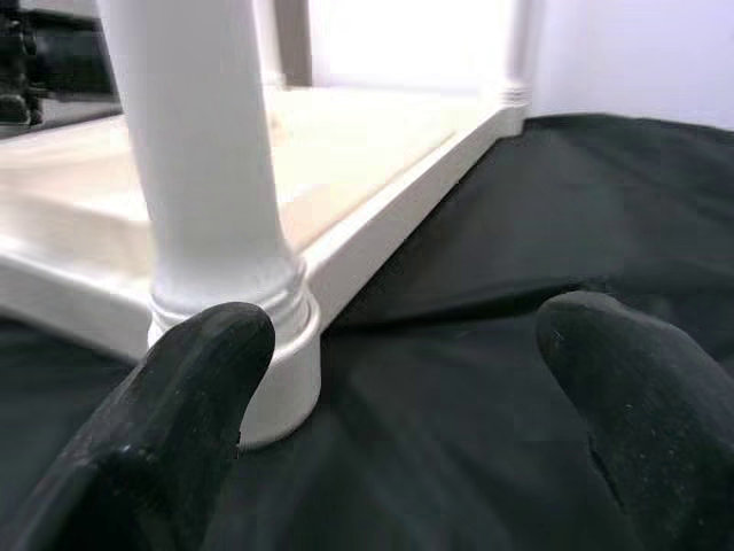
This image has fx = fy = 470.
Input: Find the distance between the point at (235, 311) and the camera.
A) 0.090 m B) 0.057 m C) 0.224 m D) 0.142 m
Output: A)
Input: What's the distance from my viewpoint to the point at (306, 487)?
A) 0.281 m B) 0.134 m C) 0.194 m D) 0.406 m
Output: B)
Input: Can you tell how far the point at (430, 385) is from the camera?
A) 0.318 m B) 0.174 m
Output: B)
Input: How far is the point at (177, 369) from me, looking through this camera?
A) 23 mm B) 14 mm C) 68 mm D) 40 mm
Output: C)
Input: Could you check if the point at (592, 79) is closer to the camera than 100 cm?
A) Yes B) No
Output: A)
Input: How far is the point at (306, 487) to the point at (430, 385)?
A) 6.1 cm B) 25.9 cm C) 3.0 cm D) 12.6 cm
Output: A)
